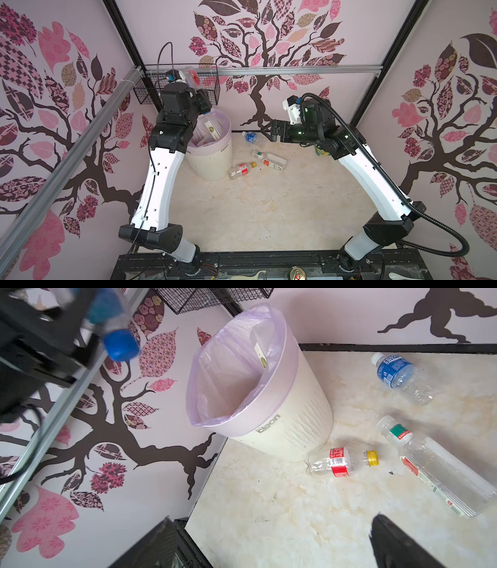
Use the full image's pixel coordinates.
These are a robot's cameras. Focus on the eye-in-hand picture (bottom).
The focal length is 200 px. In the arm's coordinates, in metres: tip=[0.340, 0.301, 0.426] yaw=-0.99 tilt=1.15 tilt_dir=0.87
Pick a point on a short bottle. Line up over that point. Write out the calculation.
Short bottle: at (338, 462)
Where the gripper would land: (387, 549)
Gap right in the image ≈ -0.045 m
Gap up in the image ≈ 0.150 m
Image right, in the arm's axes = (cos(yaw), sin(yaw)) = (cos(-0.99), sin(-0.99)) = (0.549, -0.836)
Image up, in the arm's axes = (-sin(yaw), cos(yaw)) = (0.836, 0.549)
Move = gap right × image right + gap up × image up = -0.045 × (0.549, -0.836) + 0.150 × (0.836, 0.549) = (0.101, 0.120) m
Goal = tip + move = (0.340, 0.301) + (0.101, 0.120) = (0.441, 0.421) m
Length of the move = √(0.101² + 0.120²) = 0.157 m
Lined up before moving (within 0.02 m)? 0.157 ≥ 0.02, so no
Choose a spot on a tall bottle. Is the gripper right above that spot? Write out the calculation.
Tall bottle: at (436, 465)
Where the gripper would land: (387, 549)
Gap right in the image ≈ 0.126 m
Gap up in the image ≈ 0.127 m
Image right, in the arm's axes = (cos(yaw), sin(yaw)) = (cos(-0.99), sin(-0.99)) = (0.549, -0.836)
Image up, in the arm's axes = (-sin(yaw), cos(yaw)) = (0.836, 0.549)
Move = gap right × image right + gap up × image up = 0.126 × (0.549, -0.836) + 0.127 × (0.836, 0.549) = (0.175, -0.036) m
Goal = tip + move = (0.340, 0.301) + (0.175, -0.036) = (0.515, 0.265) m
Length of the move = √(0.175² + (-0.036)²) = 0.179 m
Lined up (within 0.02 m)? 0.179 ≥ 0.02, so no
